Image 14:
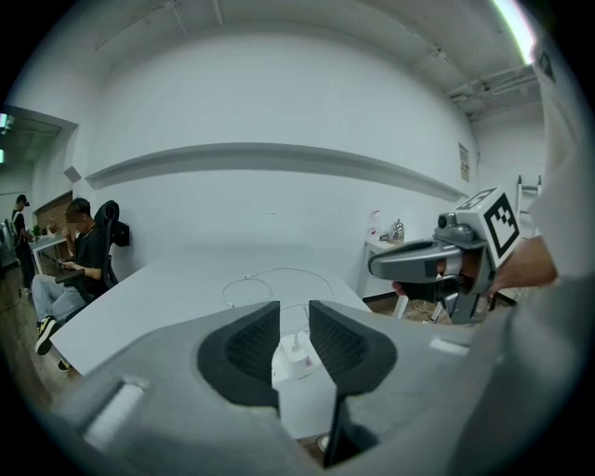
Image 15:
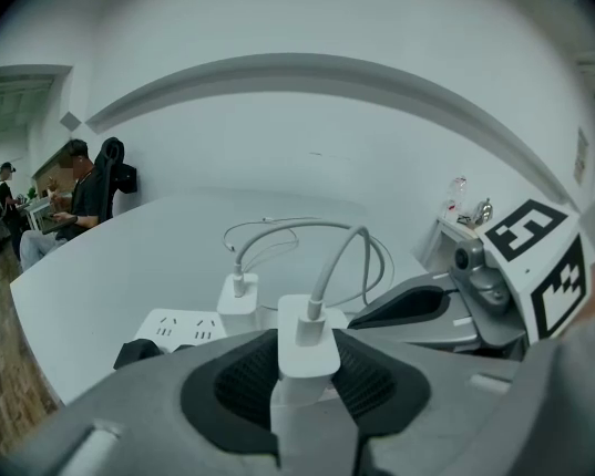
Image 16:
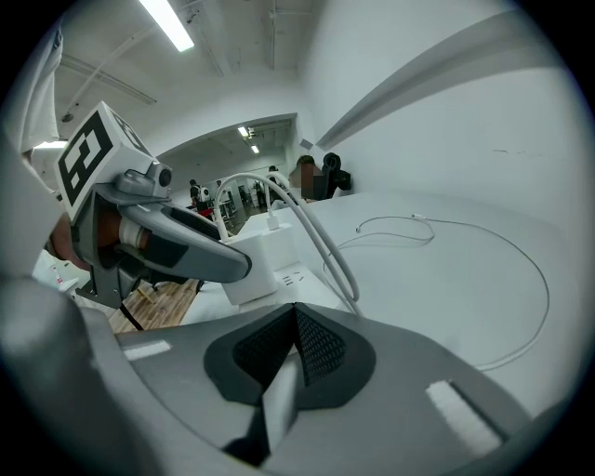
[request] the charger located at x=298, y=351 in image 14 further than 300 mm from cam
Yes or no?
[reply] No.
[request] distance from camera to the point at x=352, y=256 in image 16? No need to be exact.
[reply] Somewhere near 232 mm.
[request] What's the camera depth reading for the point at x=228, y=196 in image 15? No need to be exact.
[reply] Somewhere near 781 mm.
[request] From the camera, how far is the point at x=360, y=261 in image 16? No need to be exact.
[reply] Its depth is about 217 mm.
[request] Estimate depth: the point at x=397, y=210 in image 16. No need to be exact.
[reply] About 427 mm.
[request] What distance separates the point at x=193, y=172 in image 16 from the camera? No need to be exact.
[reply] I'd estimate 4218 mm.
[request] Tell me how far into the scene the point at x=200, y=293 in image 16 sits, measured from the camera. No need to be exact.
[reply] Looks like 206 mm.
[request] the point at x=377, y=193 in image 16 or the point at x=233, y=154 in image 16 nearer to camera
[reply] The point at x=377, y=193 in image 16 is in front.
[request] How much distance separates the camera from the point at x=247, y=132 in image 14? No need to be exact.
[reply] The depth is 816 mm.
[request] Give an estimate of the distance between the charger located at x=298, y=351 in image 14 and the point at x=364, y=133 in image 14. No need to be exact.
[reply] About 1350 mm, straight-line.
